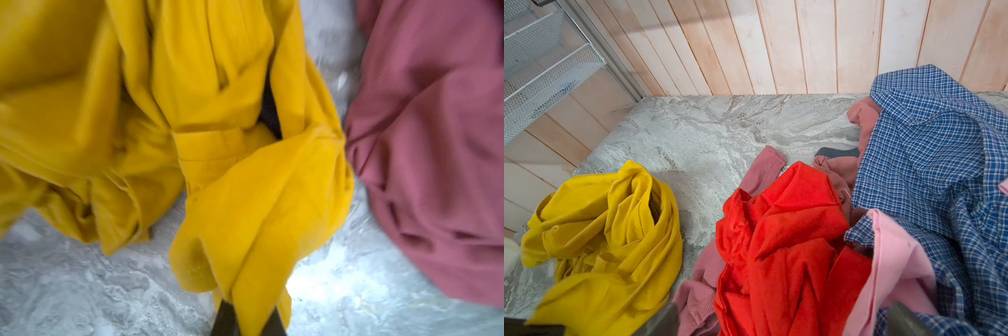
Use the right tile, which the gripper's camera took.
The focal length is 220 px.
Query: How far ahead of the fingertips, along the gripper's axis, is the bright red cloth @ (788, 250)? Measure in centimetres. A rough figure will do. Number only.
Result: 8
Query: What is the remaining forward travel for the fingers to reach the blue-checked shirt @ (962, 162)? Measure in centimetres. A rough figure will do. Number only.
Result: 14
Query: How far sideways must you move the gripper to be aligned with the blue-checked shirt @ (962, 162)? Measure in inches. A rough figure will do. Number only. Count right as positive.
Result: 7
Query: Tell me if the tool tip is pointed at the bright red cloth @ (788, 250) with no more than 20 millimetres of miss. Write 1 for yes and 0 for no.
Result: 0
